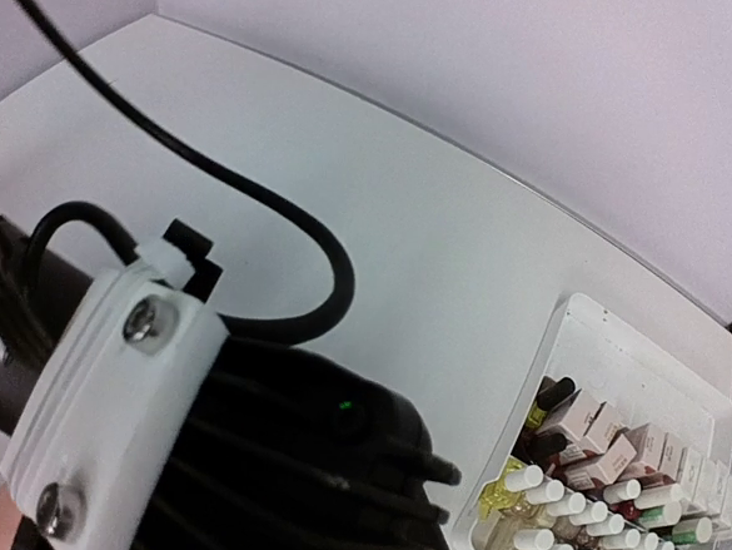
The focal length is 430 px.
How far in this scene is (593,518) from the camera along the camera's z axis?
0.244 meters

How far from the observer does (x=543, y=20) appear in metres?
0.381

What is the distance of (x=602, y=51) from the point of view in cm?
36.9

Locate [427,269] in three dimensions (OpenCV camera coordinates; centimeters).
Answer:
(6.0, -0.5, 42.0)

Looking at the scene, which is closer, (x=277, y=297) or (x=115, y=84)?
(x=277, y=297)

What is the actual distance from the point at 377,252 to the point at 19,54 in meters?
0.650

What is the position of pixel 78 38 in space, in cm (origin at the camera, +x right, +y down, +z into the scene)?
(-49.6, -41.0, 55.0)

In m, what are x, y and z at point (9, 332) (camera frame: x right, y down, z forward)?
(-0.086, 0.014, 0.078)

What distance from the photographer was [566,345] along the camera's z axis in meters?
0.397

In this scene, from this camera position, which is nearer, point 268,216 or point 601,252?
point 268,216

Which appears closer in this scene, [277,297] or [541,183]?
[277,297]

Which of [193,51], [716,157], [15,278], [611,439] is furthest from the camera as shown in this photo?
[193,51]

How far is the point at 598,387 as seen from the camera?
0.378 meters

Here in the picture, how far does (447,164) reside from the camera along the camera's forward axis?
50.8 cm

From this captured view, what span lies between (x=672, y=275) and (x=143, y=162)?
0.700 m

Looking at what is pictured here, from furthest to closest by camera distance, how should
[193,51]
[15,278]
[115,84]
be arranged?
[193,51] > [115,84] > [15,278]

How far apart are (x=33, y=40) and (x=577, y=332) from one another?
2.856 feet

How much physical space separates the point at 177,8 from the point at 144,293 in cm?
82.8

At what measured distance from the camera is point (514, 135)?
1.663 feet

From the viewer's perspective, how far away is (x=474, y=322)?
1.300ft

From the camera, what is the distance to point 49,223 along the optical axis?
8.2 cm

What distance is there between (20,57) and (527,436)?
84.3 cm

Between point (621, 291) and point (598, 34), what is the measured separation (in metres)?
0.291
